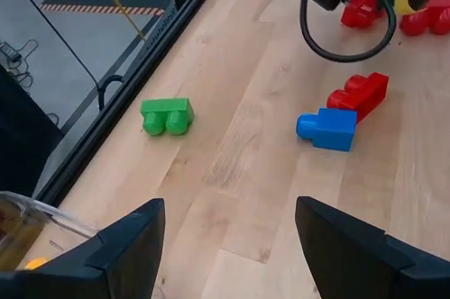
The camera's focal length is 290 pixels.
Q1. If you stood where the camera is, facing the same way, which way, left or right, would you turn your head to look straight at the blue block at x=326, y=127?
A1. Right.

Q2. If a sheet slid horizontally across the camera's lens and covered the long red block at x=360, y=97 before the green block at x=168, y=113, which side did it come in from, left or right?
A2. Right.

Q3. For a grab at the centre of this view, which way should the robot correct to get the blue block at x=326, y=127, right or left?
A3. Right.

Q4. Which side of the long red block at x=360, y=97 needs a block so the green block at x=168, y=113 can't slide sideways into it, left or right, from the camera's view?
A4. Left.

